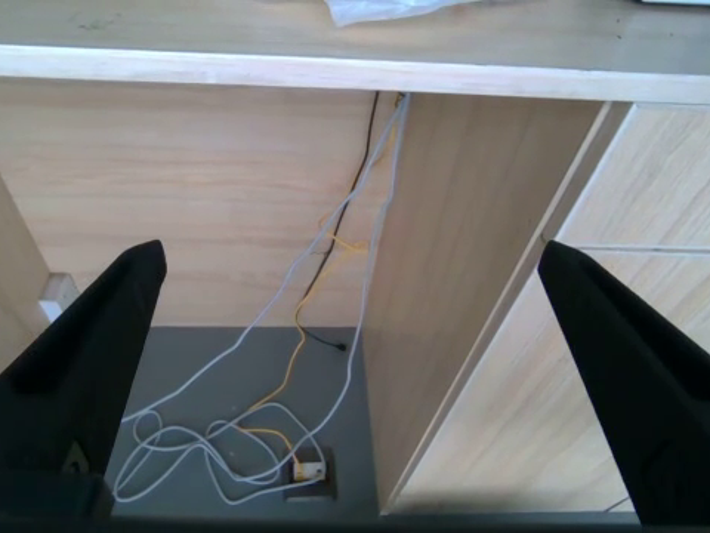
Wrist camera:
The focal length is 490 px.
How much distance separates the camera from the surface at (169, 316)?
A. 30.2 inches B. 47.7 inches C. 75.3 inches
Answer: B. 47.7 inches
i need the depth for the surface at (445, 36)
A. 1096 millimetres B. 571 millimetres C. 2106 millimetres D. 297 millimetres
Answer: D. 297 millimetres
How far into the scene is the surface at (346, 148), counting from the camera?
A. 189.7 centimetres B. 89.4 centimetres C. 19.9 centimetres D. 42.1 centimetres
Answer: B. 89.4 centimetres
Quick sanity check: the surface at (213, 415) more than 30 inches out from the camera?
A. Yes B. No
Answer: A. Yes
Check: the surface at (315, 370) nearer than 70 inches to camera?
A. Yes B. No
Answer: A. Yes
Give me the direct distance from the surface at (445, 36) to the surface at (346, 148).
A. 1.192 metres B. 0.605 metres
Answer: B. 0.605 metres
